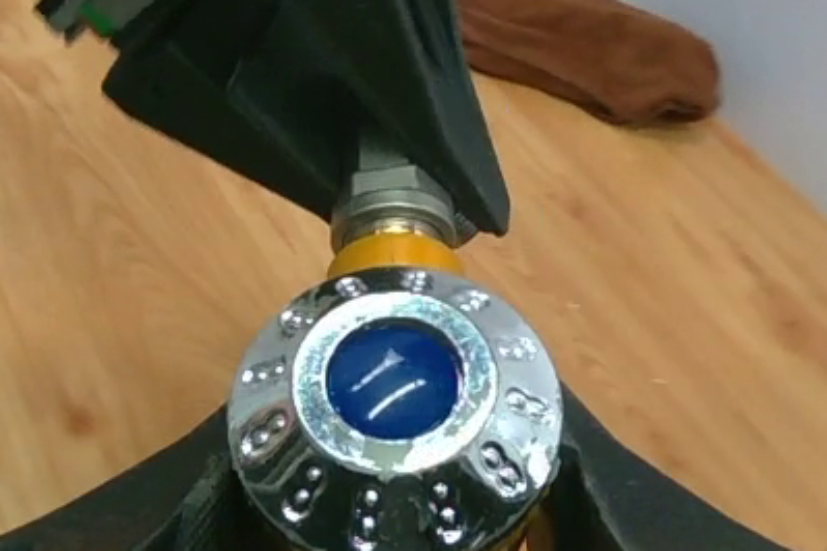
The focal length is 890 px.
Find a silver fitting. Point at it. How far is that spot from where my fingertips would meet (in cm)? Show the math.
Where the fingertips would meet: at (412, 391), depth ≈ 14.9 cm
Silver fitting: at (398, 512), depth ≈ 9.7 cm
Ahead = object depth − fingertip depth = 9.7 − 14.9 = -5.2 cm
Right of the fingertips ≈ 0.1 cm
Down from the fingertips ≈ 0.6 cm
Distance = √(ahead² + right² + down²) = √((-5.2)² + 0.1² + 0.6²) = 5.2 cm
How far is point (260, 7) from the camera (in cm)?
19.7
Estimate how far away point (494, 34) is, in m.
0.71
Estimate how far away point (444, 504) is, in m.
0.10
